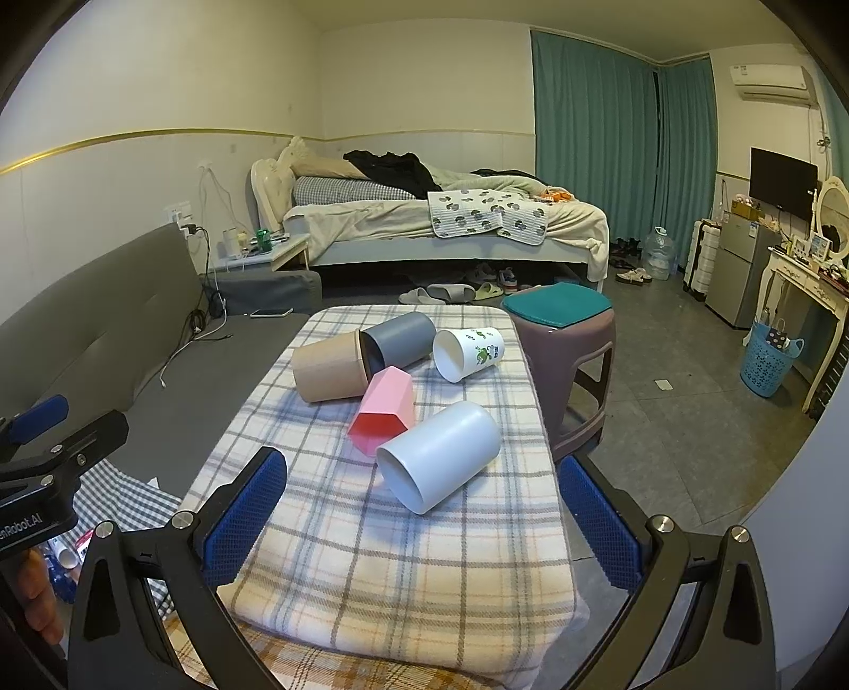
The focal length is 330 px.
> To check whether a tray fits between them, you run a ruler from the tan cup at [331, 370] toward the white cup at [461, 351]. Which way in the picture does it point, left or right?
Right.
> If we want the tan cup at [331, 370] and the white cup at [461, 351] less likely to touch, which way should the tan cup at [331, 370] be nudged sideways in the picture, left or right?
Left.
